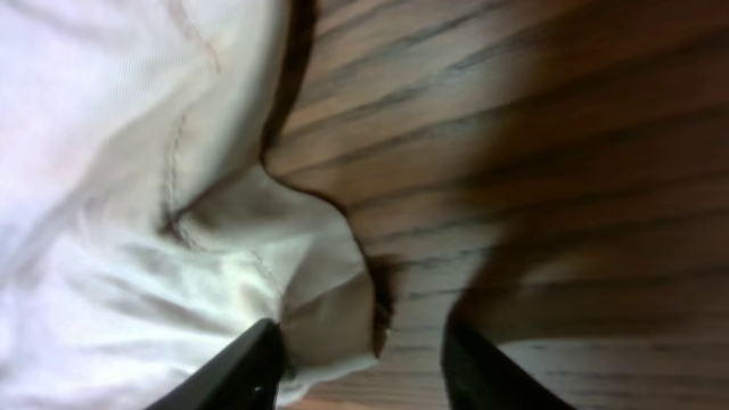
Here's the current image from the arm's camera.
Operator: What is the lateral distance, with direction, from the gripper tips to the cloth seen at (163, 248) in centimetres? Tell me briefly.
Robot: 6.0 centimetres left.
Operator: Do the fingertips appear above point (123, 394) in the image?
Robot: Yes.
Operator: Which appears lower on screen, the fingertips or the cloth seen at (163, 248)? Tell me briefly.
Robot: In the image, the fingertips appear lower than the cloth seen at (163, 248).
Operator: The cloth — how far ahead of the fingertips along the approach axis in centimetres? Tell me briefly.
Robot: 2.4 centimetres along the approach axis.
